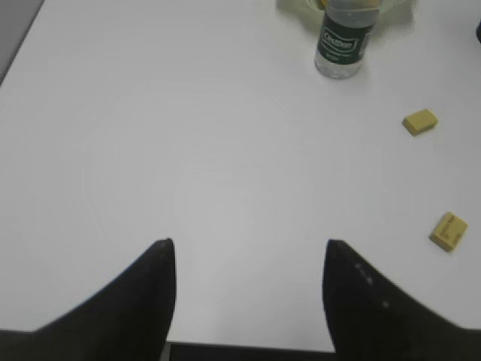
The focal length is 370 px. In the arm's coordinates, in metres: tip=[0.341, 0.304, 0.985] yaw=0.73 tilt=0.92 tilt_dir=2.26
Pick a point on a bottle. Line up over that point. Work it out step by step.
Bottle: at (349, 19)
Where the gripper would land: (228, 345)
Offset right in the picture ≈ 0.119 m
Offset up in the picture ≈ 0.310 m
Picture right, in the arm's axes = (cos(yaw), sin(yaw)) = (cos(0.73), sin(0.73)) = (0.745, 0.667)
Picture up, in the arm's axes = (-sin(yaw), cos(yaw)) = (-0.667, 0.745)
Move = offset right × picture right + offset up × picture up = 0.119 × (0.745, 0.667) + 0.310 × (-0.667, 0.745) = (-0.118, 0.310) m
Goal = tip + move = (0.341, 0.304) + (-0.118, 0.310) = (0.223, 0.614) m
Length of the move = √((-0.118)² + 0.310²) = 0.332 m
Lined up before moving (within 0.02 m)? 0.332 ≥ 0.02, so no
